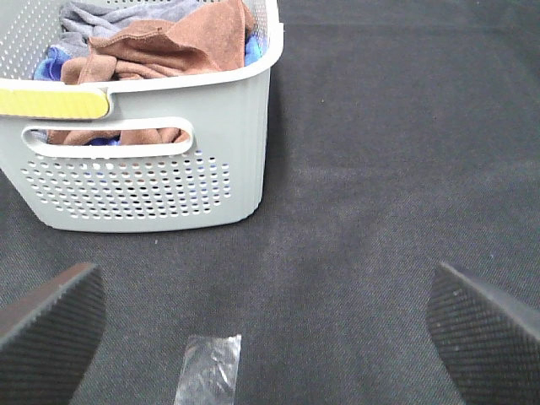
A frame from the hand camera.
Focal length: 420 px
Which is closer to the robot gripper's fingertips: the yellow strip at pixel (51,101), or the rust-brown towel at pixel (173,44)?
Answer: The yellow strip.
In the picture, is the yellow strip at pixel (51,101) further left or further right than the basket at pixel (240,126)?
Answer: Left.
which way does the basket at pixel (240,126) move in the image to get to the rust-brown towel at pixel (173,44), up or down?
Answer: Up.
